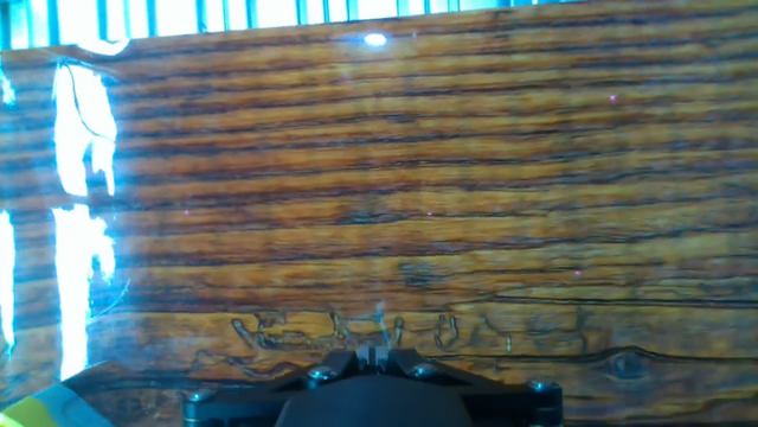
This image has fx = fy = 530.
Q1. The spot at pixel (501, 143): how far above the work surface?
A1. ~0.0 inches

